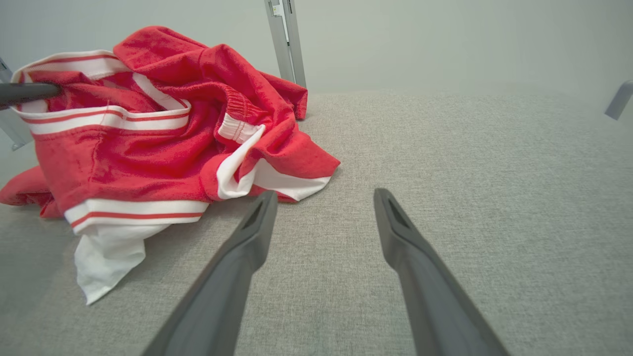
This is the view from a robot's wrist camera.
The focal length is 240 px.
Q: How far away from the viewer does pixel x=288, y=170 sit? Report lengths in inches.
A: 8.0
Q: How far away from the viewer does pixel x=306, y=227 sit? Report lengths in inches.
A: 7.9
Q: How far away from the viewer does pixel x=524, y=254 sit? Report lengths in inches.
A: 6.4
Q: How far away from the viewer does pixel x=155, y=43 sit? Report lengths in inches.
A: 8.8
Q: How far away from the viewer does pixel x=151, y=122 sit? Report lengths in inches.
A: 8.1
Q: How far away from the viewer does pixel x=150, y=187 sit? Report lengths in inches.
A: 7.3
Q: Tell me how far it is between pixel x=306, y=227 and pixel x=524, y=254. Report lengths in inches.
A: 6.2
